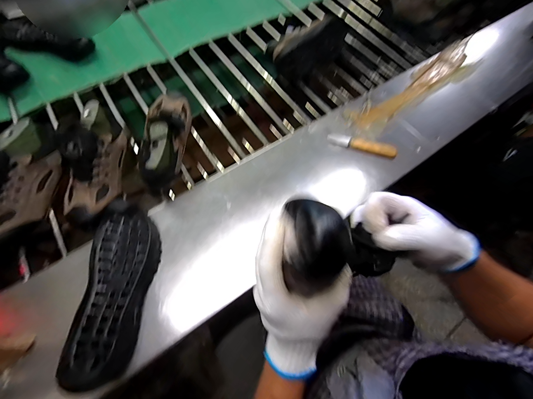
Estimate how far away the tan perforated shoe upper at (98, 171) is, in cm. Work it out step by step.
Edge pixels: (97, 100), (81, 228)
True size parallel to the image plane ≈ 26.2 cm
Size in the image = sqrt((97 - 81)^2 + (228 - 100)^2) = 129 px
Focal length ≈ 240 px
Depth = focal length * true size / size in the image = 240 * 26.2 / 129 = 48.7 cm
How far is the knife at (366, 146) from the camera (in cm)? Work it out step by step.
Edge pixels: (327, 136), (397, 153)
True size parallel to the image plane ≈ 17.4 cm
Size in the image = sqrt((397 - 327)^2 + (153 - 136)^2) = 72 px
Depth = focal length * true size / size in the image = 240 * 17.4 / 72 = 58.0 cm
